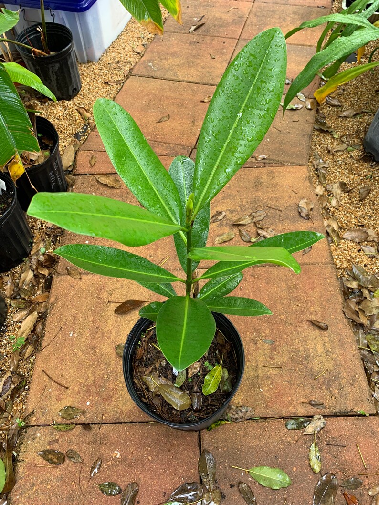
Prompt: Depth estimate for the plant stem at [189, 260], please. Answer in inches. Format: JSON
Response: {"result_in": 30.9}

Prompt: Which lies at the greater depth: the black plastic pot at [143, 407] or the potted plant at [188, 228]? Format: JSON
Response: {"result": "black plastic pot"}

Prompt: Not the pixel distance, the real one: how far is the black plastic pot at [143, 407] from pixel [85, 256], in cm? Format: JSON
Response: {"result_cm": 35.4}

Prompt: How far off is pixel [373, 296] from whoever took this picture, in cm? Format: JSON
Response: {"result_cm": 124.4}

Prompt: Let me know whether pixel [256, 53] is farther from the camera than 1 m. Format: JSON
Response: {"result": false}

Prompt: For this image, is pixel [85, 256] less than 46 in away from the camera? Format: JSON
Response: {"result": true}

